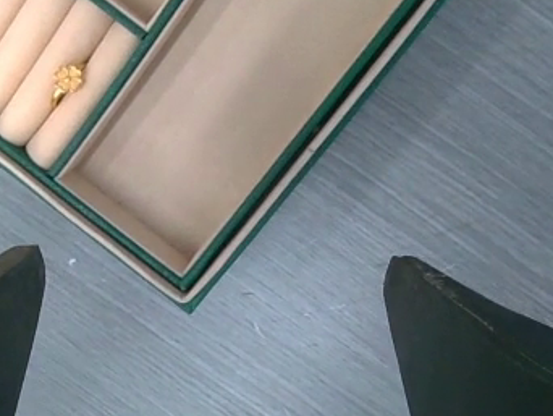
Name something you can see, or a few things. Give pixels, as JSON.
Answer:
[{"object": "ring rolls", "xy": [63, 83]}]

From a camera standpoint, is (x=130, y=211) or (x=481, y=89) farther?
(x=481, y=89)

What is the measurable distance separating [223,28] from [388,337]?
0.161 metres

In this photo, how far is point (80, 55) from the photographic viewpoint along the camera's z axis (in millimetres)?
229

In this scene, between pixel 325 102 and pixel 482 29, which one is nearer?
pixel 325 102

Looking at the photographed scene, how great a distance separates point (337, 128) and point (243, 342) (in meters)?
0.127

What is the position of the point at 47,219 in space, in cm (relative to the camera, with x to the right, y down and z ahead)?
(-11.1, 0.5, 29.8)

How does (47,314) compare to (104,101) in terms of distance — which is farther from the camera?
(47,314)

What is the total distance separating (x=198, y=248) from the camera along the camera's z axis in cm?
24.9

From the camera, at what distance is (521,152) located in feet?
0.924

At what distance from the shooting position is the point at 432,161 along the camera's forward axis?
28.4 cm

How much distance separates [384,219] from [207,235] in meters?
0.086

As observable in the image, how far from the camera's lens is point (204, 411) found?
314 millimetres

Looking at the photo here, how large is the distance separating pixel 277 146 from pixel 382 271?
0.089 metres

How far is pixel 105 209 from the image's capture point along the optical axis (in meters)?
0.240

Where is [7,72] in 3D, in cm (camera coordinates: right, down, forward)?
(-10.2, -5.1, 23.1)

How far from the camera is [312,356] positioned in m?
0.305

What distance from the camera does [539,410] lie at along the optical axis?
0.083m
